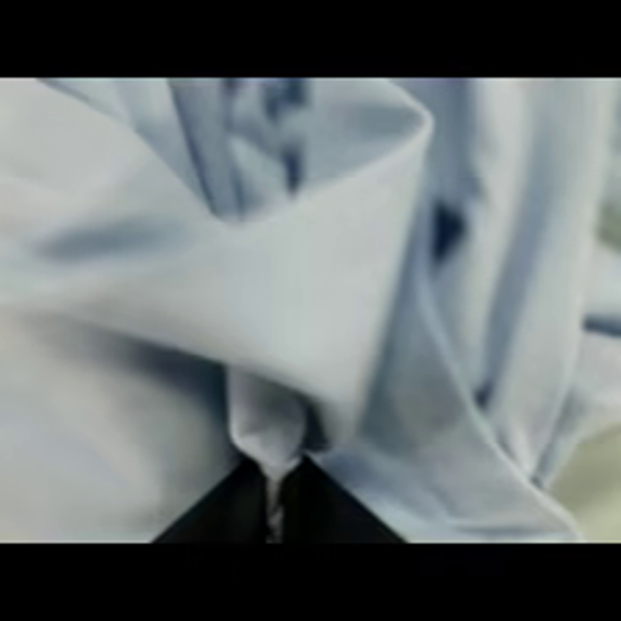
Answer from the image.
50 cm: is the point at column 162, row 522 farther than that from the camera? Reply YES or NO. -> NO.
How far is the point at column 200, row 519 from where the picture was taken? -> 14.0 cm.
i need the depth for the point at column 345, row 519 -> 14.2 cm.
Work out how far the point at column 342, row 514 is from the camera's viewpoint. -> 14.5 cm.
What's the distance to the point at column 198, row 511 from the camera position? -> 14.5 cm.
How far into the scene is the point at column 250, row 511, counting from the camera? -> 14.9 cm.
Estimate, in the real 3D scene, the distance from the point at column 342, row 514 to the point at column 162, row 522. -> 9.7 cm.
